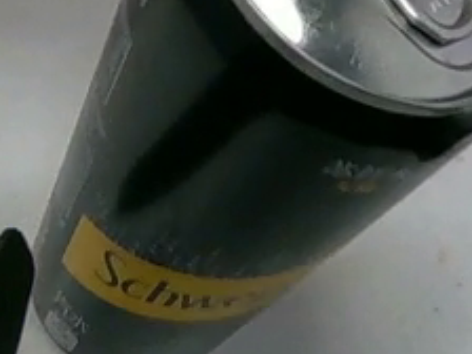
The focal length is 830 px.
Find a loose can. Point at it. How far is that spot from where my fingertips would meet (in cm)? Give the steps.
Where the fingertips would meet: pixel (259, 259), depth ≈ 14.9 cm
Loose can: pixel (274, 114), depth ≈ 10.0 cm
Ahead = object depth − fingertip depth = 10.0 − 14.9 = -4.9 cm
Right of the fingertips ≈ 0.4 cm
Down from the fingertips ≈ -2.3 cm
Total distance = √(ahead² + right² + down²) = √((-4.9)² + 0.4² + (-2.3)²) = 5.4 cm
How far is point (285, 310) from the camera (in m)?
0.240
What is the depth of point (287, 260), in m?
0.135
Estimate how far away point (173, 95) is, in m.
0.110
